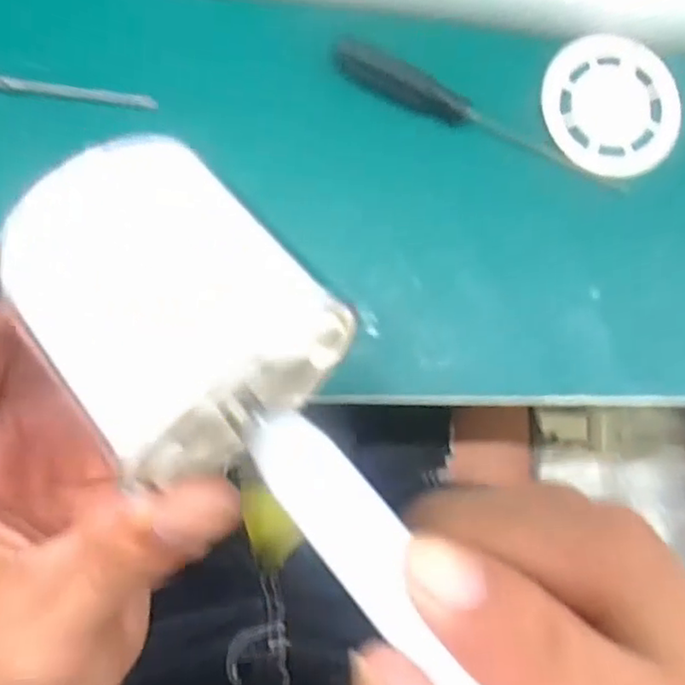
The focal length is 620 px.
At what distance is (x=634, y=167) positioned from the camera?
26.3cm

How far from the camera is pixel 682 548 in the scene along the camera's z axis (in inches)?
30.70

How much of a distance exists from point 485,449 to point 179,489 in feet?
1.379

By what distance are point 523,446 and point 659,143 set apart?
0.986ft

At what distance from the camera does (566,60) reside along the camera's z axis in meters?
0.260

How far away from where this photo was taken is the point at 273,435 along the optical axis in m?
0.123

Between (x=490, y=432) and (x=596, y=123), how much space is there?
0.310m

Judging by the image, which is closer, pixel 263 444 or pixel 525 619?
pixel 525 619

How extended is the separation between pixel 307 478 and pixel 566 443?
695 millimetres

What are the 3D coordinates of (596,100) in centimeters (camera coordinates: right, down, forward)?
(10.7, -10.2, 26.3)

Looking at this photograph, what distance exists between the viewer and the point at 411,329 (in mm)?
253

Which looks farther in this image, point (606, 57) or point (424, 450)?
point (424, 450)

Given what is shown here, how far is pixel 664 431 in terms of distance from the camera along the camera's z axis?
776 millimetres

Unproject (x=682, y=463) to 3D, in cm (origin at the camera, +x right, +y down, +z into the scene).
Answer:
(42.1, 15.0, 77.2)

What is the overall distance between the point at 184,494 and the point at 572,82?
23.3 centimetres

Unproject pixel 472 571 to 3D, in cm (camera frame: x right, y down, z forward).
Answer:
(2.2, 3.8, 10.5)

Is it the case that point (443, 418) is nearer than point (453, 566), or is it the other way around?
point (453, 566)

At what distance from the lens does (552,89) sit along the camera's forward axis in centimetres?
26.1

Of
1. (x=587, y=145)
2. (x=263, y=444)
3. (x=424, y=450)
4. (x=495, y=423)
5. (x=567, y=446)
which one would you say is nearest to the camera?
(x=263, y=444)

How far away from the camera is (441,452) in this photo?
46.2 cm

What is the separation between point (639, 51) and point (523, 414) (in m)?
0.315

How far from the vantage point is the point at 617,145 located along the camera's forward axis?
0.862 feet

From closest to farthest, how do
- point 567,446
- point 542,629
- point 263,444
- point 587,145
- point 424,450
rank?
point 542,629 < point 263,444 < point 587,145 < point 424,450 < point 567,446
